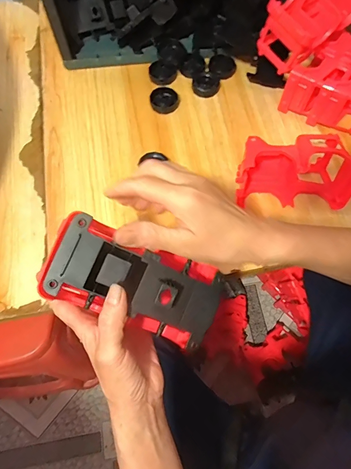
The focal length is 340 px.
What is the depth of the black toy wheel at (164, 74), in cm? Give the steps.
Endpoints: (148, 72), (177, 72)
True size: about 5.0 cm
Size in pixels = 177 - 148 = 29 px
Distance from the camera = focal length * true size / size in pixels = 340 * 5.0 / 29 = 58.6 cm
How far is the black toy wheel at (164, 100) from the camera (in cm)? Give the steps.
Endpoints: (149, 100), (179, 100)
True size: about 5.0 cm
Size in pixels = 179 - 149 = 30 px
Distance from the camera = focal length * true size / size in pixels = 340 * 5.0 / 30 = 56.7 cm
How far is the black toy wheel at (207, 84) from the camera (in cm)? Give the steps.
Endpoints: (191, 84), (220, 84)
True size: about 4.9 cm
Size in pixels = 220 - 191 = 29 px
Distance from the camera = focal length * true size / size in pixels = 340 * 4.9 / 29 = 57.4 cm
